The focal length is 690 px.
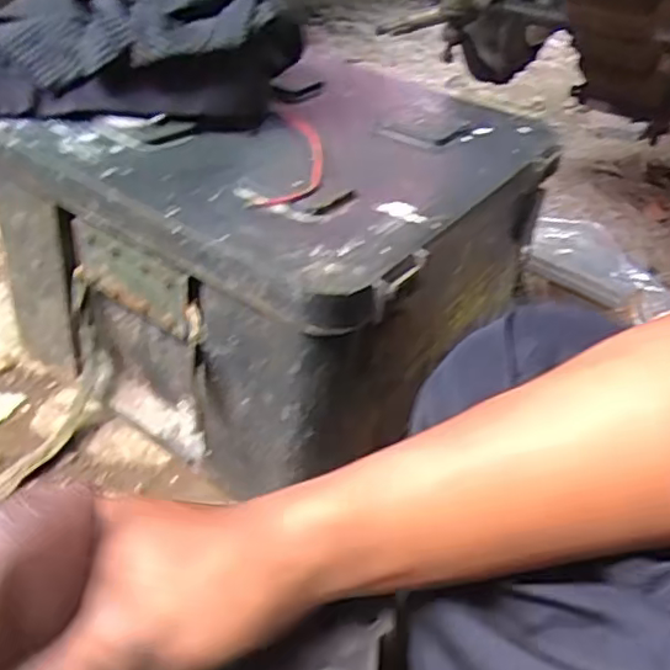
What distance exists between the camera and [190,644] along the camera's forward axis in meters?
0.235

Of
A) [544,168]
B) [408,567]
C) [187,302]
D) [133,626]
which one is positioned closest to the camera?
[133,626]

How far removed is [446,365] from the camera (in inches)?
16.24

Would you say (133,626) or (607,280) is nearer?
(133,626)

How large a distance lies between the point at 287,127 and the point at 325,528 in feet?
1.299

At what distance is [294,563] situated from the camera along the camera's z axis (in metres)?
0.252

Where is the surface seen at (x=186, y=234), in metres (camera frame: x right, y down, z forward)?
(-0.091, -0.062, 0.420)

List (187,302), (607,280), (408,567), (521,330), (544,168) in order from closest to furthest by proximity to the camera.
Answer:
(408,567) → (521,330) → (187,302) → (544,168) → (607,280)

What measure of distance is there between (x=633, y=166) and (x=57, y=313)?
108.4cm

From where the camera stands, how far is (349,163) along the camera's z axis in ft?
1.755

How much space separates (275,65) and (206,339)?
24.7 centimetres

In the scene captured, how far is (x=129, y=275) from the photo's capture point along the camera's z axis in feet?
1.602

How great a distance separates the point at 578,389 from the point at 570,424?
0.056 feet

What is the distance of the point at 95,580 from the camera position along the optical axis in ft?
0.807

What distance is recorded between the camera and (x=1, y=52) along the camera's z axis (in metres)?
0.515

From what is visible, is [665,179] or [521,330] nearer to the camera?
[521,330]

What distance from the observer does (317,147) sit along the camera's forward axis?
52.6cm

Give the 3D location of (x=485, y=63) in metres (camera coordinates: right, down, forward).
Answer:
(0.211, -0.380, 0.965)

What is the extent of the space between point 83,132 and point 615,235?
785mm

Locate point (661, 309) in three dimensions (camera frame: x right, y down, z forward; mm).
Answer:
(366, -28, 780)

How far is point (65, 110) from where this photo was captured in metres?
0.515

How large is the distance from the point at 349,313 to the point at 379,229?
8.1 cm

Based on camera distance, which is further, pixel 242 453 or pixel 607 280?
pixel 607 280
